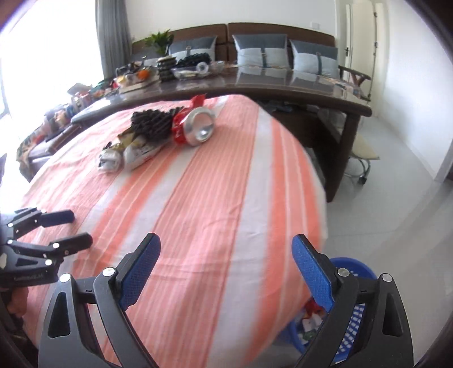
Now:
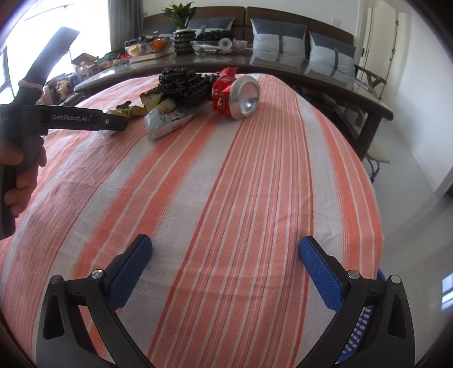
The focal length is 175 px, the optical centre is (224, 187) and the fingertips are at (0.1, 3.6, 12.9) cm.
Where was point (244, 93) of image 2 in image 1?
[198, 123]
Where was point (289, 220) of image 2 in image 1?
[216, 223]
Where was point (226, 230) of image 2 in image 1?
[170, 233]
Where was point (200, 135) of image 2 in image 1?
[165, 163]
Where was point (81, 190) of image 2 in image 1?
[80, 211]
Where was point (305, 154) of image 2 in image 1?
[245, 168]
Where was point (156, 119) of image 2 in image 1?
[130, 154]
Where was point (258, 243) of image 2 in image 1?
[190, 242]
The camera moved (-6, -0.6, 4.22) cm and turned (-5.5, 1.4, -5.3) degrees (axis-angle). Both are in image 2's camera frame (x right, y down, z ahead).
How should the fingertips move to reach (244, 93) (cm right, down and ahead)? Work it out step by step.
Same point in image 1: (198, 123)
Lens distortion: too large to triangulate
Estimated depth ≈ 19.4 cm
Right of the camera ≈ 2.4 cm
Down from the camera ≈ -11.6 cm
Offset = (right, down, depth) - fingertips = (2.4, -11.6, 19.4) - (0.1, 3.6, 12.9) = (2.3, -15.2, 6.5) cm
Is that point where the fingertips would close? no
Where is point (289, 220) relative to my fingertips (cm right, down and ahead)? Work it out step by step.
Same point in image 1: (216, 223)
Lens distortion: small
Corrected for the turn = (216, 223) rotated by (5.5, -1.4, 5.3) degrees = (209, 205)
Parallax in x = 209 - 289 = -80 px
Pixels from centre = 209 - 224 = -15 px
Depth = (focal length · move right - pixels from centre · move ahead) / parallax = (175 · (-6) - (-15) · 4.22) / (-80) = (-1050 - (-63.3)) / (-80) = -986.7 / (-80) = 12.3 cm
Right of the camera ≈ 4.8 cm
Down from the camera ≈ 2.5 cm
Offset = (right, down, depth) - fingertips = (4.8, 2.5, 12.3) - (0.1, 3.6, 12.9) = (4.7, -1.1, -0.6) cm
Is that point where the fingertips would close? maybe
